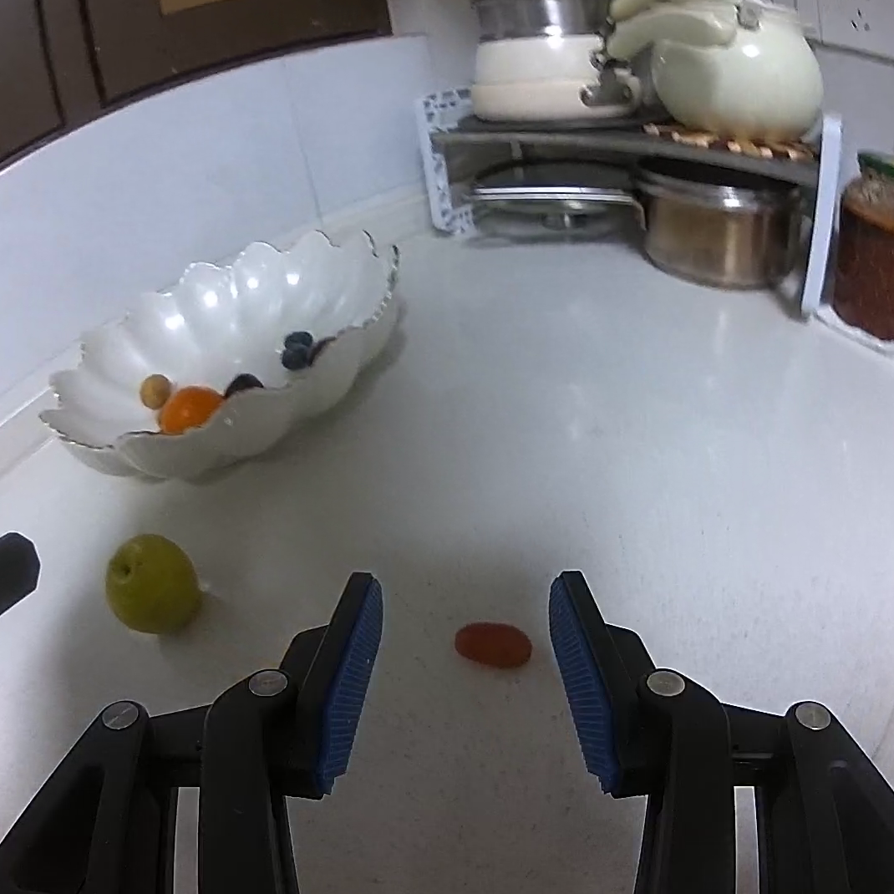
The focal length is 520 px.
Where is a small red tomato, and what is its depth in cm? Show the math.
Location: (494, 643)
Edge pixels: (453, 642), (532, 649)
Size in the image = sqrt((532 - 453)^2 + (649 - 642)^2) = 79 px
Real size ≈ 3.1 cm
Depth = focal length * real size / size in the image = 520 * 3.1 / 79 = 20.4 cm
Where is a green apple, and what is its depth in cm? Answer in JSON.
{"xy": [154, 584], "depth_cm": 19.5}
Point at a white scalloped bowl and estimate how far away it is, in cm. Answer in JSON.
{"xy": [340, 367], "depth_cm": 27.6}
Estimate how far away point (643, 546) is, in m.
0.224
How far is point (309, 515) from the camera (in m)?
0.265
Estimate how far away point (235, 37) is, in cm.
37.8
